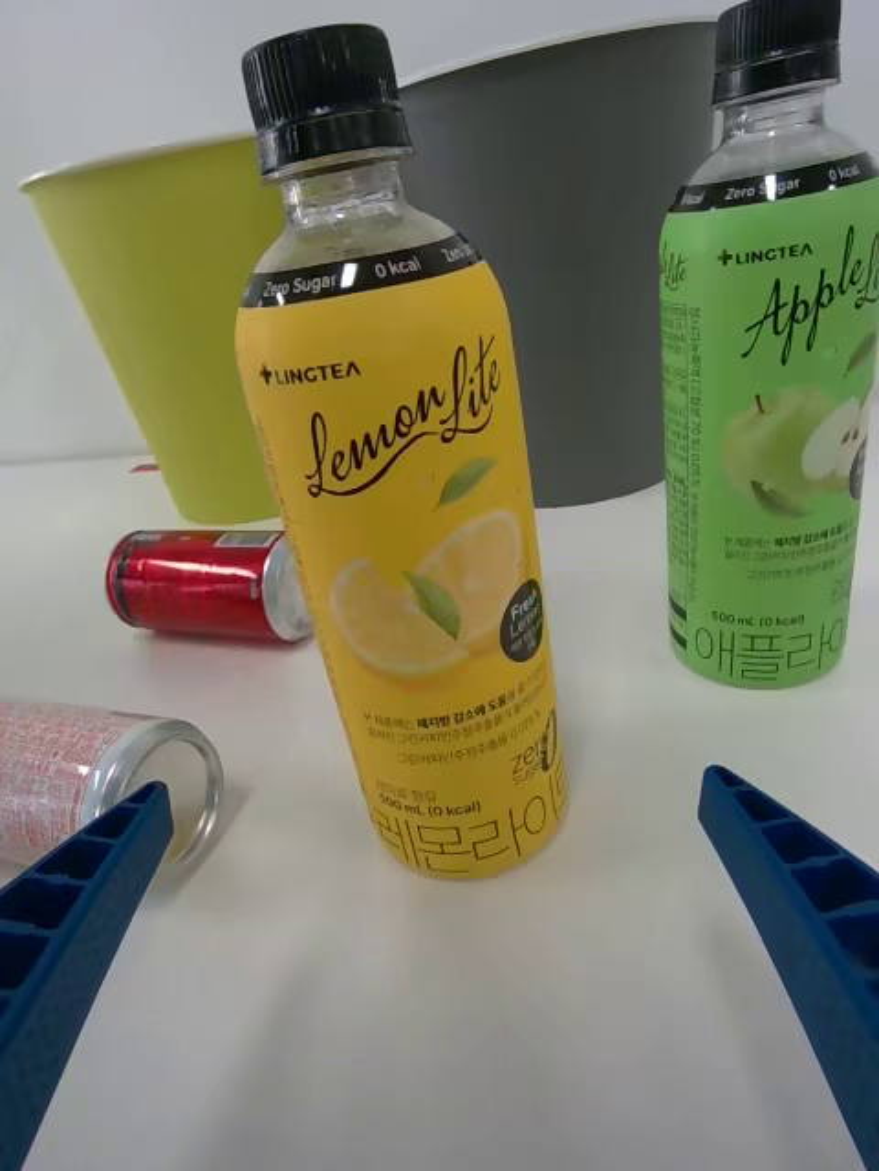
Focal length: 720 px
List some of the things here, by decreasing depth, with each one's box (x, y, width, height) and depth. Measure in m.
1. yellow-green bin: [22, 135, 260, 390], 0.407 m
2. dark gray bin: [403, 22, 311, 485], 0.338 m
3. red can: [106, 531, 205, 111], 0.330 m
4. pink can: [0, 701, 223, 164], 0.209 m
5. green apple drink bottle: [661, 0, 218, 688], 0.190 m
6. yellow lemon drink bottle: [236, 26, 330, 852], 0.139 m

